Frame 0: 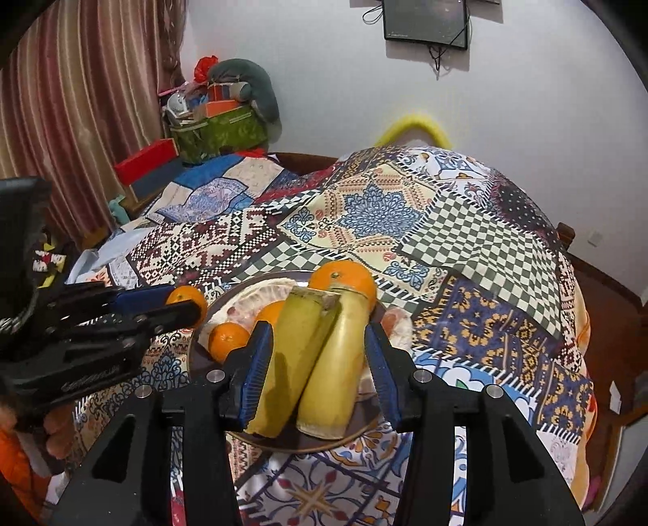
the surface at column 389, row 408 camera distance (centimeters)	7.2
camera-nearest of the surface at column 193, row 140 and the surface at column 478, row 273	surface at column 478, row 273
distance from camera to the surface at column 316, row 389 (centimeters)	15.0
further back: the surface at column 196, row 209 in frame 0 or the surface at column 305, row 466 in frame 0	surface at column 196, row 209 in frame 0
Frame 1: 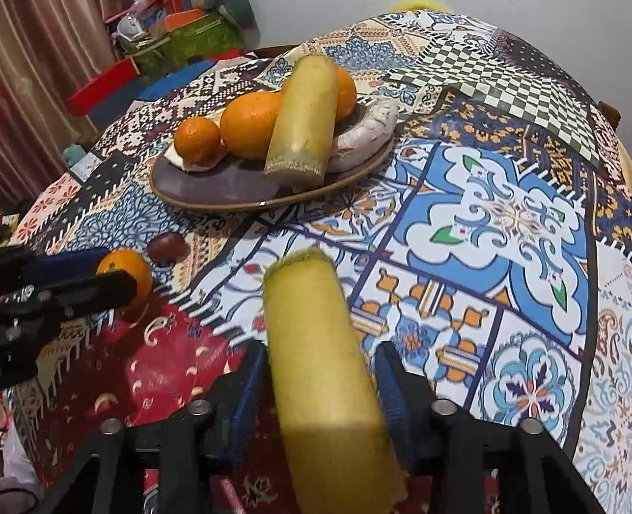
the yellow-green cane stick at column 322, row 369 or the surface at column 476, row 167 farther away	surface at column 476, row 167
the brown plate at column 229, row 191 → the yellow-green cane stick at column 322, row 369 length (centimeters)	15.2
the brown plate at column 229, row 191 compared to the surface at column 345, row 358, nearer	surface at column 345, row 358
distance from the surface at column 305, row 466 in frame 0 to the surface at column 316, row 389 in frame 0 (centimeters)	7.0
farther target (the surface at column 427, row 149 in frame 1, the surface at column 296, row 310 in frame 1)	surface at column 427, row 149 in frame 1
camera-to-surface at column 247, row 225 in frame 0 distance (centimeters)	35.0
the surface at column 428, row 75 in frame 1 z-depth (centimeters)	30.5
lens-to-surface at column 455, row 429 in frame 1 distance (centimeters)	6.2
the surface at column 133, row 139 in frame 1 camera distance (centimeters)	28.6
